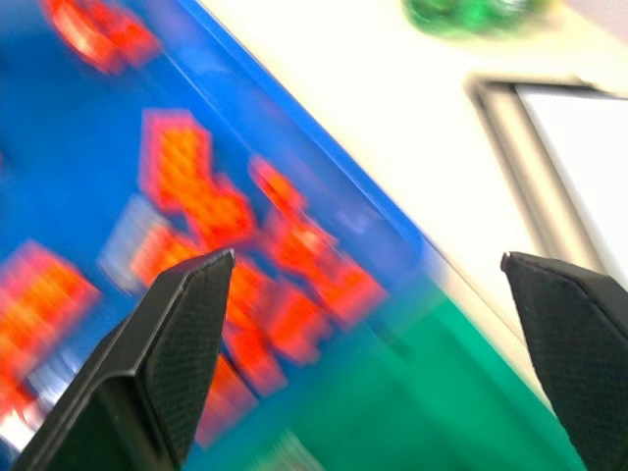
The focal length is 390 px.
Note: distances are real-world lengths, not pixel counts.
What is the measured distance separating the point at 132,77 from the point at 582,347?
0.924ft

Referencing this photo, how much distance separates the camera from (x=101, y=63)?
0.850 ft

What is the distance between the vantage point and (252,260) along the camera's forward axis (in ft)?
0.665

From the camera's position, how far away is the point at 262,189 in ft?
0.729

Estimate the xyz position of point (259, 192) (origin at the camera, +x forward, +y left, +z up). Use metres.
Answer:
(0.221, 0.029, 0.024)

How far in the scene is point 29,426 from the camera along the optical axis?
164 millimetres

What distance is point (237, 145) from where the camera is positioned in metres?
0.235

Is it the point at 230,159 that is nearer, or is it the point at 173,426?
the point at 173,426

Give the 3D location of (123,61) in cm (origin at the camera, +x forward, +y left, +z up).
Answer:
(26.2, 12.8, 11.9)

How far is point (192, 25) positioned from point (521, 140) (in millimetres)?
266

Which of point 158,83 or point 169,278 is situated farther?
point 158,83

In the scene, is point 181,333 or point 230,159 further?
point 230,159

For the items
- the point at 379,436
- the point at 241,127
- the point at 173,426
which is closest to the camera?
the point at 173,426

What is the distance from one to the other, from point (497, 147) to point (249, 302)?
0.242m

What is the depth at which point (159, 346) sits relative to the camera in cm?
6.2

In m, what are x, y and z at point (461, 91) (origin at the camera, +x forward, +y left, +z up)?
(0.341, -0.135, 0.127)

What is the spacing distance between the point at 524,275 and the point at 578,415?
1.23 inches

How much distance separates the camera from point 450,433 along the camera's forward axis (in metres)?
0.178

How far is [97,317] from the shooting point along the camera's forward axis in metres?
0.185

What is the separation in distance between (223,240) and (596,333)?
17.1cm

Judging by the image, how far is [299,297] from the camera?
0.640 ft

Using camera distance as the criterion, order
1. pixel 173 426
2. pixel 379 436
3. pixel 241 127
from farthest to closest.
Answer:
pixel 241 127
pixel 379 436
pixel 173 426

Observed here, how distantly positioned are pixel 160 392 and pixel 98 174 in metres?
0.196
